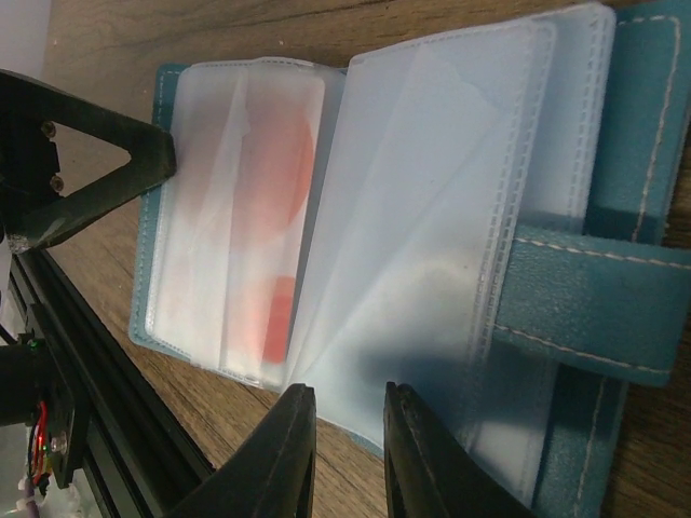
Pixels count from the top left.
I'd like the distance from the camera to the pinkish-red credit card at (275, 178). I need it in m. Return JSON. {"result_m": 0.125}
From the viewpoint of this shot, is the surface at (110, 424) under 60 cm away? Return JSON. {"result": true}
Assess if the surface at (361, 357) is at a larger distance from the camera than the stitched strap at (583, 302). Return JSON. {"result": true}
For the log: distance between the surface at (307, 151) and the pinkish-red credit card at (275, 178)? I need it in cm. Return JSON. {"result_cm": 1.3}
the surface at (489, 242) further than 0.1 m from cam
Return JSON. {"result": false}
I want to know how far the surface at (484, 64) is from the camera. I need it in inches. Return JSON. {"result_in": 3.0}
